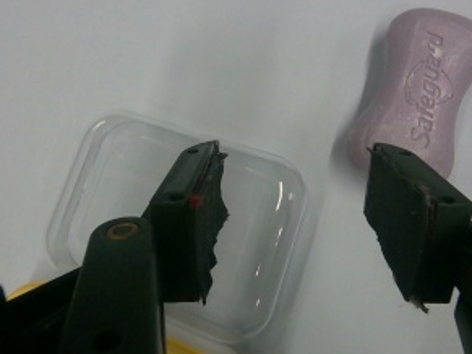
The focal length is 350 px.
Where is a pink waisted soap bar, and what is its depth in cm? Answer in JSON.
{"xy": [419, 93], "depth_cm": 16.3}
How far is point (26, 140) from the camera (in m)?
0.226
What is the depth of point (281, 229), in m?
0.193
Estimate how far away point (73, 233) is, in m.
0.210
